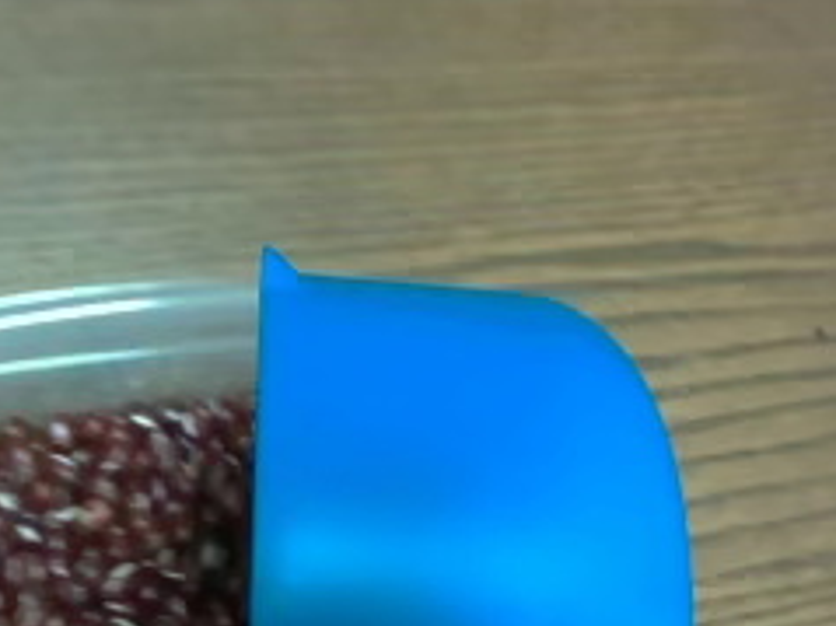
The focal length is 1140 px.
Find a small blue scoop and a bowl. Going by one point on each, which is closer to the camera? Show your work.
Small blue scoop: pixel (473, 578), depth ≈ 9.1 cm
Bowl: pixel (99, 344), depth ≈ 20.6 cm
Depths: 9.1 < 20.6
Answer: small blue scoop
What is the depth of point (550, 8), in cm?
31.3
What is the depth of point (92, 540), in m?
0.22
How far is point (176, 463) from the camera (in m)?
0.23
